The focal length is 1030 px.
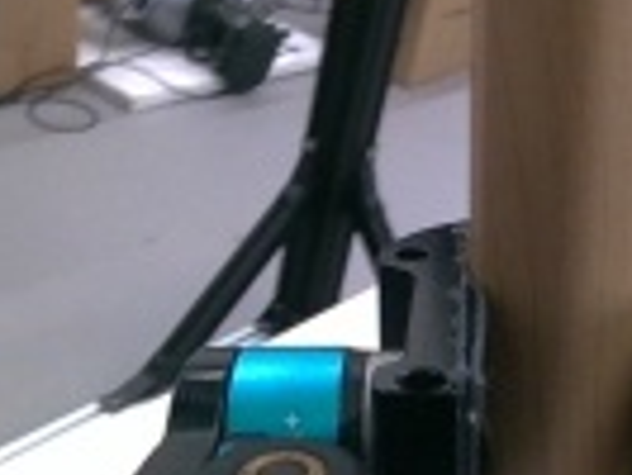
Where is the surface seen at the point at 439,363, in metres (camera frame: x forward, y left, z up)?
(0.079, -0.010, -0.010)

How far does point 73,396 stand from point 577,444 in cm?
147.5

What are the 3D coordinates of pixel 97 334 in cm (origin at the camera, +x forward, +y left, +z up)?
(163.3, 32.7, -15.0)

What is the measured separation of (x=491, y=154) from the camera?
8.9 centimetres

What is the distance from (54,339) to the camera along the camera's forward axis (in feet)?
5.28

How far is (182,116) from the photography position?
2.33 m

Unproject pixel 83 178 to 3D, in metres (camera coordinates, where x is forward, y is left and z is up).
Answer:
(2.025, 0.429, 0.111)

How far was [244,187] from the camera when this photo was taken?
6.950 ft

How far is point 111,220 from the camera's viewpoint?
1920 millimetres

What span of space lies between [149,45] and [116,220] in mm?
720

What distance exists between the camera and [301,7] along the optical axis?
120.05 inches

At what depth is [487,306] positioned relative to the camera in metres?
0.09

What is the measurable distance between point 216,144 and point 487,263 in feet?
7.16

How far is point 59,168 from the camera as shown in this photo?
6.699 feet

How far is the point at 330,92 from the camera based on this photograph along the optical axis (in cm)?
144.6
